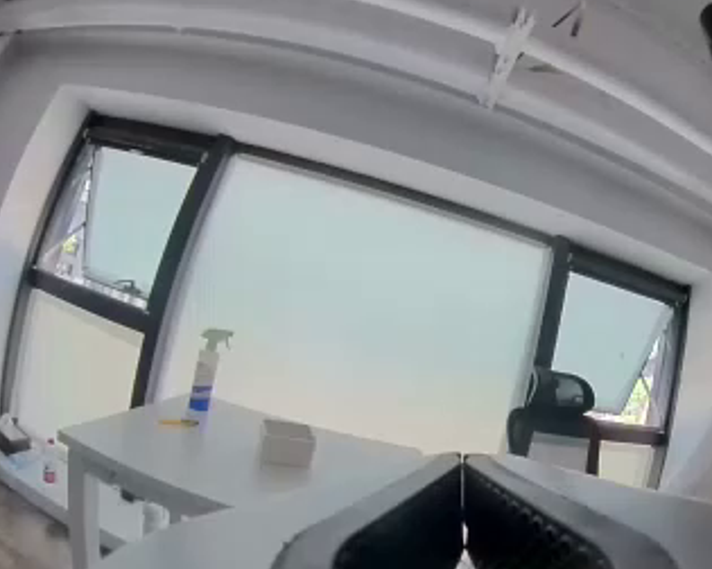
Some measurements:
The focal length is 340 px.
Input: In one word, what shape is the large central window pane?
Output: Rectangular
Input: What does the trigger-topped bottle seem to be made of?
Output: It seems to be made of plastic.
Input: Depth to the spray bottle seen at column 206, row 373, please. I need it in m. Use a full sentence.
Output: Relative to the camera, the spray bottle seen at column 206, row 373 sits at a depth of 0.91 m.
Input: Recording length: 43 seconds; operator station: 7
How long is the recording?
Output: 43 seconds
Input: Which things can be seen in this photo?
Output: A spray bottle, a small box, a thin yellow object, white tables, an office chair, windows and a black gripper are in view.
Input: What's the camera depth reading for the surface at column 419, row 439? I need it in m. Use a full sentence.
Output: The z-distance from the camera to the surface at column 419, row 439 is 1.35 m.
